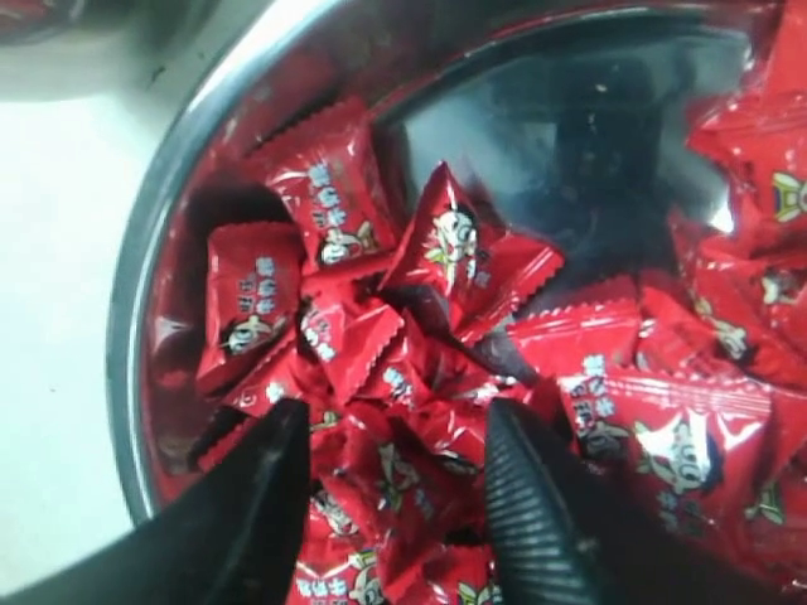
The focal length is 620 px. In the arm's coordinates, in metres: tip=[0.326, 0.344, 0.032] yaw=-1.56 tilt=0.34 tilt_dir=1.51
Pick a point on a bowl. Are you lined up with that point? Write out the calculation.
Bowl: at (556, 103)
Spot straight below the gripper: (436, 379)
Error right in the image: about 0.020 m
Error up in the image: about 0.062 m
Image right, in the arm's axes = (cos(yaw), sin(yaw)) = (cos(-1.56), sin(-1.56)) = (0.011, -1.000)
Image up, in the arm's axes = (-sin(yaw), cos(yaw)) = (1.000, 0.011)
Move = error right * image right + error up * image up = 0.020 * (0.011, -1.000) + 0.062 * (1.000, 0.011) = (0.062, -0.019) m
Goal = tip + move = (0.326, 0.344) + (0.062, -0.019) = (0.388, 0.325) m
Distance to move = sqrt(0.062^2 + (-0.019)^2) = 0.065 m
Lined up (within 0.02 m)? 0.065 >= 0.02, so no
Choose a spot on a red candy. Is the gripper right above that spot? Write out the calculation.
Red candy: at (256, 257)
Spot straight below the gripper: (436, 379)
Error right in the image: about -0.042 m
Error up in the image: about 0.025 m
Image right, in the arm's axes = (cos(yaw), sin(yaw)) = (cos(-1.56), sin(-1.56)) = (0.011, -1.000)
Image up, in the arm's axes = (-sin(yaw), cos(yaw)) = (1.000, 0.011)
Move = error right * image right + error up * image up = -0.042 * (0.011, -1.000) + 0.025 * (1.000, 0.011) = (0.025, 0.042) m
Goal = tip + move = (0.326, 0.344) + (0.025, 0.042) = (0.351, 0.386) m
Distance to move = sqrt(0.025^2 + 0.042^2) = 0.049 m
Lined up (within 0.02 m)? 0.049 >= 0.02, so no
